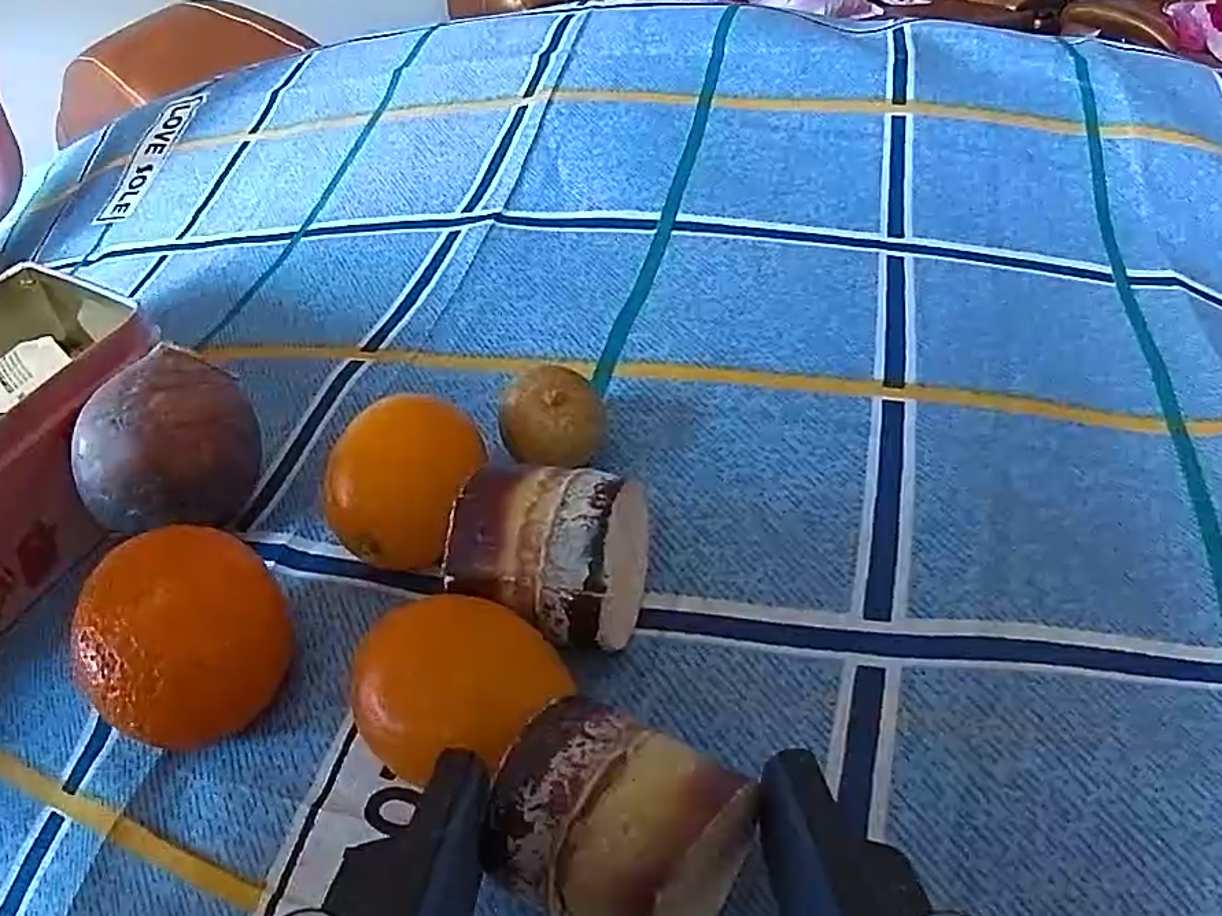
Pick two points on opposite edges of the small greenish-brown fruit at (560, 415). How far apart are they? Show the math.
Actual size ≈ 2.5 cm
Edges: (498, 410), (606, 419)
Size in the image = √((606 - 498)² + (419 - 410)²) = 108 px
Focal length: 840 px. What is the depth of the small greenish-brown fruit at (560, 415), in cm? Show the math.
Distance from the camera = focal length · actual size / size in the image = 840 · 2.5 / 108 = 19.4 cm
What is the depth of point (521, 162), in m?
0.302
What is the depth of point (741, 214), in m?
0.268
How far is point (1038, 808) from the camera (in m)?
0.125
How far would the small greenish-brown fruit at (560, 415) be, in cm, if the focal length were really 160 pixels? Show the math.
Distance from the camera = focal length · actual size / size in the image = 160 · 2.5 / 108 = 3.7 cm
